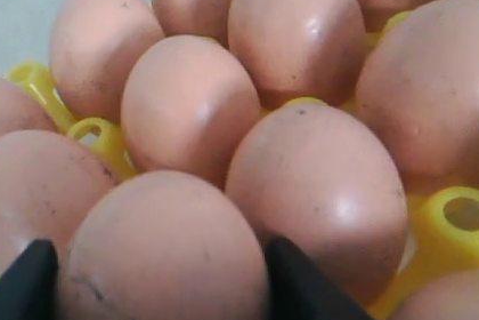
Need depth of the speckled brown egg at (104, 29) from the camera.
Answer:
181 mm
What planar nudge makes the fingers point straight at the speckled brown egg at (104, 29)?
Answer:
18 mm left, 39 mm up
